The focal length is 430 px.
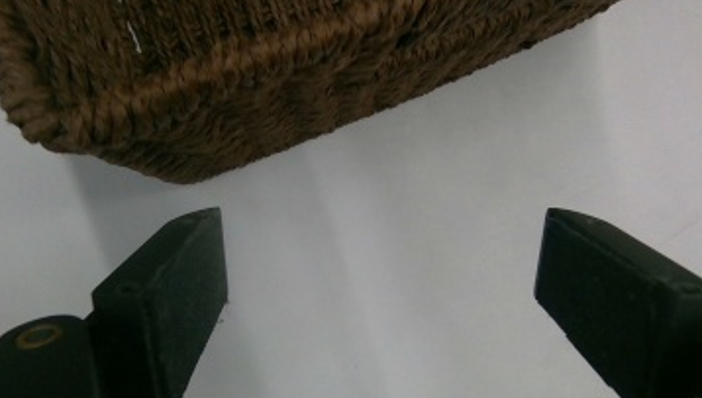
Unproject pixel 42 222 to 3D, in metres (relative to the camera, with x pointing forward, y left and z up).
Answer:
(0.194, 0.143, -0.011)

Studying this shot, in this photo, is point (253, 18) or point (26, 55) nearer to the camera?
point (26, 55)

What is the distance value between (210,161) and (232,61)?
87 mm

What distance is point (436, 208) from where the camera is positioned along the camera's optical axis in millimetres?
226

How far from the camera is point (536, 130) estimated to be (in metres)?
0.238

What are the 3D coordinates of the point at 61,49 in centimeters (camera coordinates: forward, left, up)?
(11.0, 7.5, 3.9)

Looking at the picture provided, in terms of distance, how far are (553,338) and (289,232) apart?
157 mm

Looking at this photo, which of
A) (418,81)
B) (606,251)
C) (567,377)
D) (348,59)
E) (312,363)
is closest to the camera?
(606,251)

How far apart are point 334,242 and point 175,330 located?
0.146 metres

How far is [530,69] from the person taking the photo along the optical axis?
0.786 feet

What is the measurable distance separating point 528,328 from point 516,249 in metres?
0.044

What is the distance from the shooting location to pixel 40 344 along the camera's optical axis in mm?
60

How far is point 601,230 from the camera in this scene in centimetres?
8.4

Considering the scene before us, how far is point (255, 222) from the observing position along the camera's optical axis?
8.27 inches

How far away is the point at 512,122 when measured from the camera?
236 millimetres

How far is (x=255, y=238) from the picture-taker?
0.688 feet

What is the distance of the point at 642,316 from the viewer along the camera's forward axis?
68mm

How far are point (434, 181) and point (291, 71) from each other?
137 mm

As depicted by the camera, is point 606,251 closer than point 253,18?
Yes

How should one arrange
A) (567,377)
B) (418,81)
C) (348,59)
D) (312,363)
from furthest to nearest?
(567,377) > (312,363) > (418,81) > (348,59)

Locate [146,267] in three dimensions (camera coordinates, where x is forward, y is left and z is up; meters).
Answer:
(0.070, 0.034, -0.011)

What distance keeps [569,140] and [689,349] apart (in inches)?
7.83

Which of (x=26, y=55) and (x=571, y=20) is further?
(x=571, y=20)
